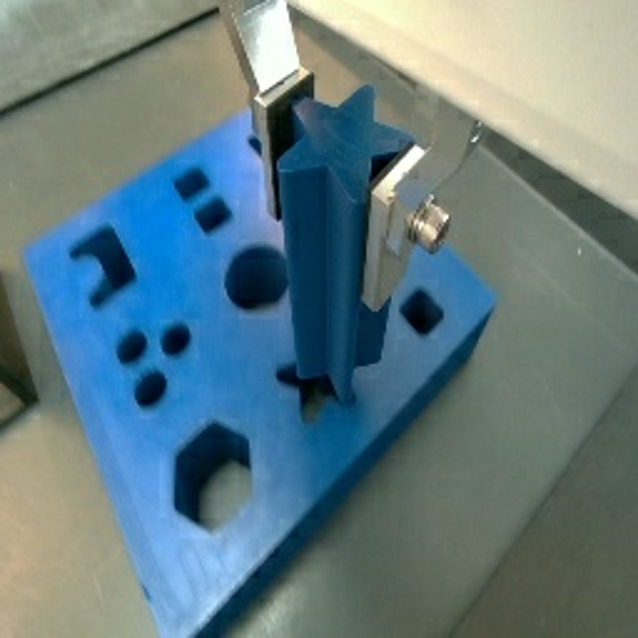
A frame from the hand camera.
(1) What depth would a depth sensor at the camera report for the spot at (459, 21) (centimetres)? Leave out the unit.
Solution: 7
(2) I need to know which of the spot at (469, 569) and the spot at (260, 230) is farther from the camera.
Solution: spot at (260, 230)
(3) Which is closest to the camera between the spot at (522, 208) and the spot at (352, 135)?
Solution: spot at (352, 135)
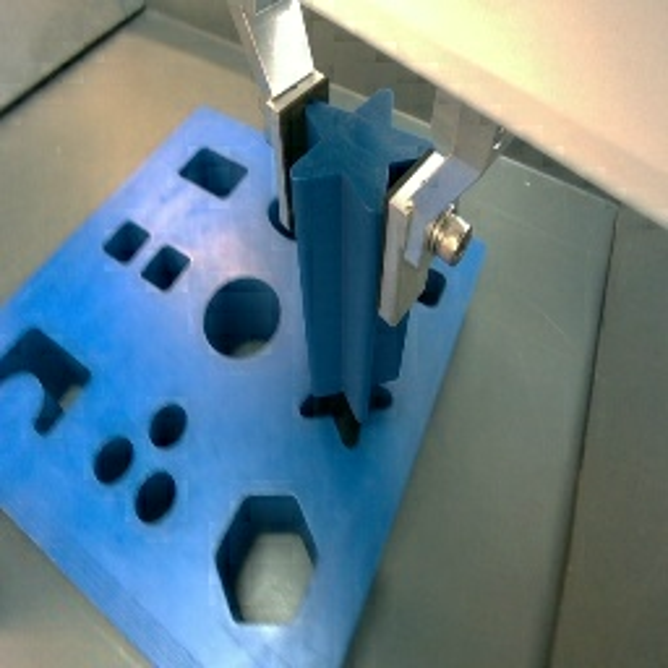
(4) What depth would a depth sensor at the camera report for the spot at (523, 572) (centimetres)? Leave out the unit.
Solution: 21
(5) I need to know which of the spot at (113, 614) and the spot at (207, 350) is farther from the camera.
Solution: spot at (207, 350)
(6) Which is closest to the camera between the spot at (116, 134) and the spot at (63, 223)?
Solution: spot at (63, 223)
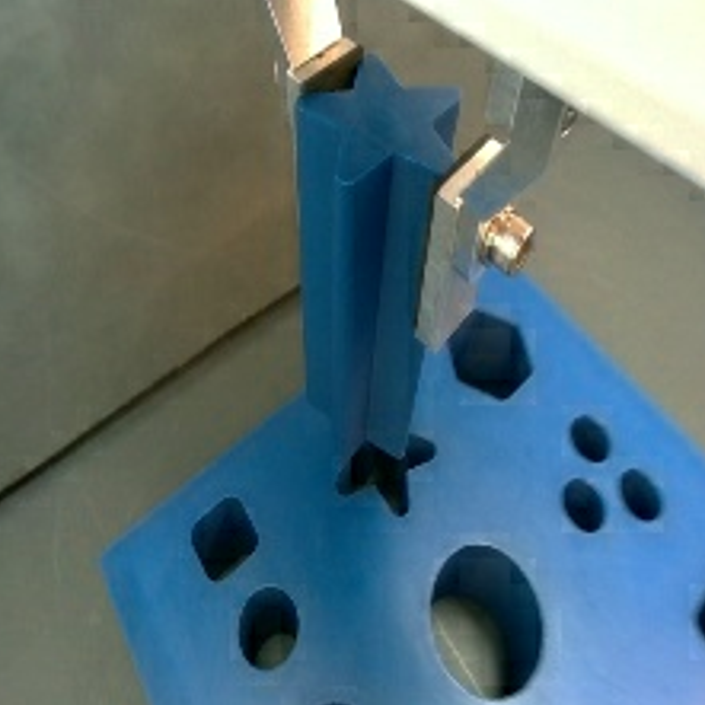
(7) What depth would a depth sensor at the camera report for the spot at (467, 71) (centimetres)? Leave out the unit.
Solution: 37
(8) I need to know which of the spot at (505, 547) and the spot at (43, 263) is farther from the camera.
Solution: spot at (43, 263)
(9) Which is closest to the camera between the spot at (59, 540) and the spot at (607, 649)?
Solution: spot at (607, 649)
